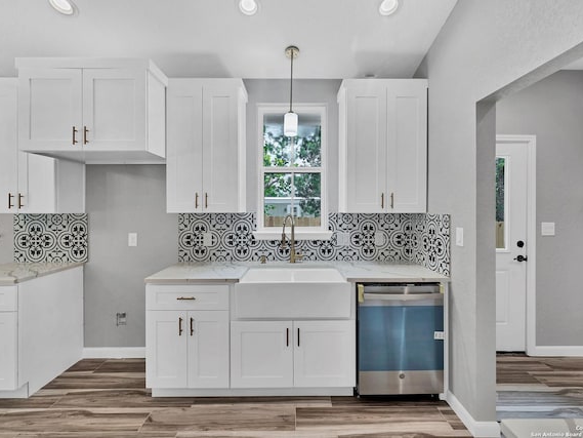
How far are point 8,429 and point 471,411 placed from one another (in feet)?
9.49

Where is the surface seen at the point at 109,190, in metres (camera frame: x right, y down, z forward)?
(-1.65, -0.26, 3.39)

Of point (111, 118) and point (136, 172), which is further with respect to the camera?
point (136, 172)

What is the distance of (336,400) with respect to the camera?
106 inches

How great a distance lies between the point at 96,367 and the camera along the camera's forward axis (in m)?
3.21

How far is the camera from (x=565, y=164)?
345 centimetres

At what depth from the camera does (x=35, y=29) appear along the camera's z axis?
2735 millimetres

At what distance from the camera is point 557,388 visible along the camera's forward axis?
2859 mm

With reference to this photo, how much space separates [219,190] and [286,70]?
47.7 inches

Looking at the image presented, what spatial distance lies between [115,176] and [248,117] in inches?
52.1

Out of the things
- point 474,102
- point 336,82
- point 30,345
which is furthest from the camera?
point 336,82

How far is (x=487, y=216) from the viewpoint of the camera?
2262 mm

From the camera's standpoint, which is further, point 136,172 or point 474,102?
point 136,172

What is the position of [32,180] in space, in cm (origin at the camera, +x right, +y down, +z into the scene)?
(-209, -31, 302)

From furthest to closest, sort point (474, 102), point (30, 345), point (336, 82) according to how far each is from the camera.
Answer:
point (336, 82) → point (30, 345) → point (474, 102)

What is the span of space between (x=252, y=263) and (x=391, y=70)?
208 cm

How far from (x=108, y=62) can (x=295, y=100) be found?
154 centimetres

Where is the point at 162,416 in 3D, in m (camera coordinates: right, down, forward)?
(-0.86, 1.31, 2.48)

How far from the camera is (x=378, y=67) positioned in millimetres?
3212

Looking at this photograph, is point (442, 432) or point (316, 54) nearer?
point (442, 432)

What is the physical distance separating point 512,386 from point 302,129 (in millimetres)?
2731

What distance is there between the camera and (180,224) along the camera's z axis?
3393mm

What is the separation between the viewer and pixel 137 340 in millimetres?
3420
